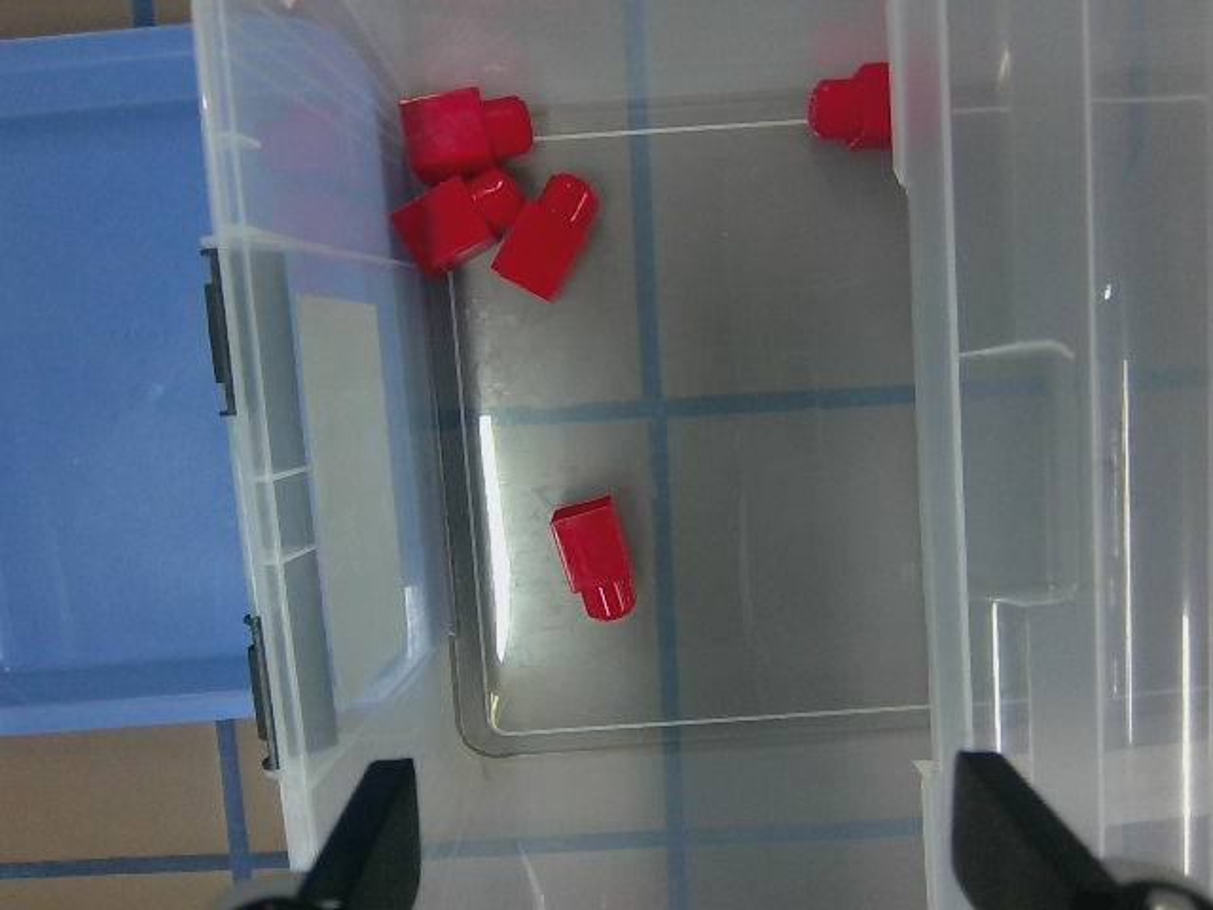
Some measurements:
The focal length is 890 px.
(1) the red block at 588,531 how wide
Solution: 29 mm
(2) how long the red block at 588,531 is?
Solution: 57 mm
